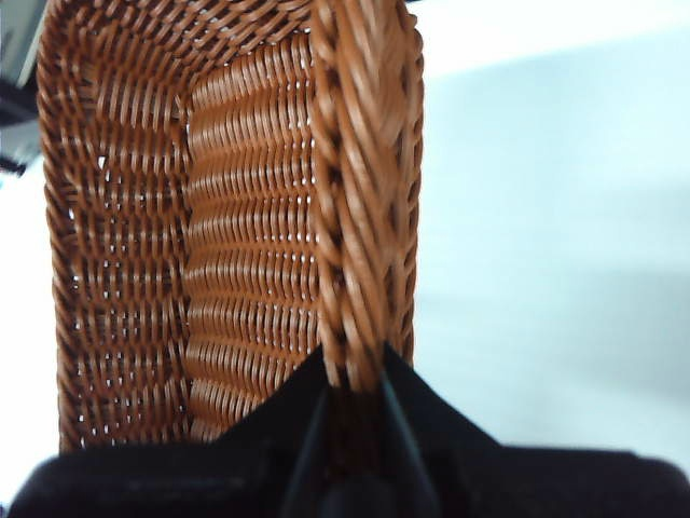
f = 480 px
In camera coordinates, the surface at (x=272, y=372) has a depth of 0.21 meters.
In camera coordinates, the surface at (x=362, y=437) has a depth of 0.11 meters.
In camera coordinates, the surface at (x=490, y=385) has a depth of 0.31 meters.
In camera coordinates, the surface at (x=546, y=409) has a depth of 0.29 meters.
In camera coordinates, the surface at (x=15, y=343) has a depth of 0.67 meters.
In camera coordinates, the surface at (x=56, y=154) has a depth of 0.22 meters.
